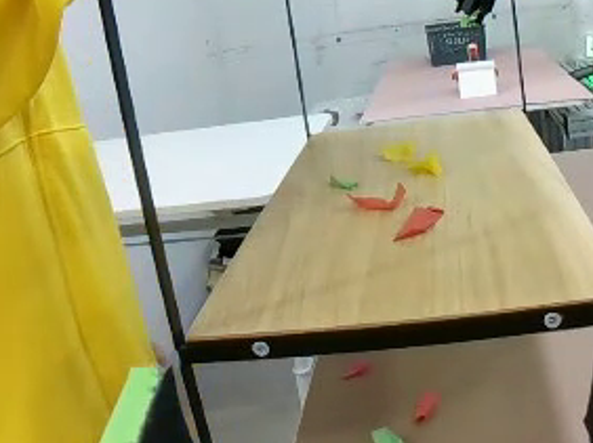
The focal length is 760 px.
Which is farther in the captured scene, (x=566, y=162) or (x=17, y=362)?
(x=566, y=162)

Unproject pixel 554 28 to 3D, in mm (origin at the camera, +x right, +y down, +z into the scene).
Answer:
(1119, -826, 3102)

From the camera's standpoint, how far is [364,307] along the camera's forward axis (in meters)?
0.341

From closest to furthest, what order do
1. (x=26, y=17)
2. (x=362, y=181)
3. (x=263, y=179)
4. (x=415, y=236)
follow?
(x=26, y=17) < (x=415, y=236) < (x=362, y=181) < (x=263, y=179)

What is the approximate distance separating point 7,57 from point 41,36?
0.069 ft

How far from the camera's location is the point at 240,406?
224.2 centimetres

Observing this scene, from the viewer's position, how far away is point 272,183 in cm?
119.4

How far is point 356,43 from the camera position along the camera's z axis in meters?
3.612

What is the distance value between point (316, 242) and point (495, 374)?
218 mm

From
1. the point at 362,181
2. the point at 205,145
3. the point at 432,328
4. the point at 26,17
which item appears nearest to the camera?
the point at 432,328

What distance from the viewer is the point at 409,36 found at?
3588 millimetres

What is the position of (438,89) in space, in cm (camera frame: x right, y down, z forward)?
(40.9, -37.9, 214.8)

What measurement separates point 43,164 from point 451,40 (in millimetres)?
2141

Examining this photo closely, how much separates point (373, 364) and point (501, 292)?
0.957 feet

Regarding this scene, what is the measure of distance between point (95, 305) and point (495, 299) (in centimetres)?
34.5

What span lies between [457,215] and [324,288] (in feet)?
0.358

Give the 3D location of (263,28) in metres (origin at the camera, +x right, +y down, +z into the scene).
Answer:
(-0.163, -0.939, 3.628)

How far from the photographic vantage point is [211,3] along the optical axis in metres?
3.604

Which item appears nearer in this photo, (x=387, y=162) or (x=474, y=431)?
(x=474, y=431)

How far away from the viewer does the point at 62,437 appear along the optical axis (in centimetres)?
51.8

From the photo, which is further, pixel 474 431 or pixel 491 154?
pixel 491 154

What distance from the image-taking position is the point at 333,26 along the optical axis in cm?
359.8

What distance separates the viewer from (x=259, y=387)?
2340 mm
